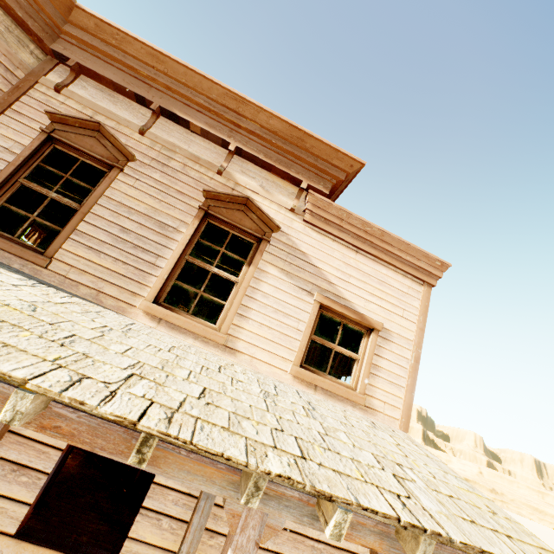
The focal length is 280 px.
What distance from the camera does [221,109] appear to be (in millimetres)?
4742

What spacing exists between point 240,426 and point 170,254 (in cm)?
289

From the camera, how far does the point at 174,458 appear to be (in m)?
1.80

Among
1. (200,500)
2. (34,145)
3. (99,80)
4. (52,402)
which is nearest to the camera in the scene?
(52,402)

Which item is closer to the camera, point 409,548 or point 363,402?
point 409,548

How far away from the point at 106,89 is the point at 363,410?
265 inches

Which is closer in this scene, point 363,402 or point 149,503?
point 149,503

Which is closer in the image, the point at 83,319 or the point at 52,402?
the point at 52,402

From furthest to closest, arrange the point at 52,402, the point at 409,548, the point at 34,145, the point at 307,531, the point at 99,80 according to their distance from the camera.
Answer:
the point at 99,80
the point at 34,145
the point at 307,531
the point at 409,548
the point at 52,402

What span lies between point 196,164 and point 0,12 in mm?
3422

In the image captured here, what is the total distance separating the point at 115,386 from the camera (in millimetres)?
1811

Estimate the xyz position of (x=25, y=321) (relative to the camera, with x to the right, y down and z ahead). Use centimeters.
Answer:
(-196, 35, 216)

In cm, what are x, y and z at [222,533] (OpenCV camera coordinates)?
(-65, 309, 333)

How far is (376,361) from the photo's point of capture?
14.8ft

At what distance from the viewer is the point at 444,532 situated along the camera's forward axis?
1.81 m

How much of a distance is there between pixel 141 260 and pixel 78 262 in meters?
0.79

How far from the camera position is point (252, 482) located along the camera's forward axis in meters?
1.66

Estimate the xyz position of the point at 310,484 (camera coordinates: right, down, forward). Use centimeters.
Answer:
(20, 126, 168)

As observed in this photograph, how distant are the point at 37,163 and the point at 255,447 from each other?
16.3 feet

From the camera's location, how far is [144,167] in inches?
175

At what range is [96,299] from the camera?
3.71 meters

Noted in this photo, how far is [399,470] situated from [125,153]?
5.45 meters

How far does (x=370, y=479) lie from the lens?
6.97 feet
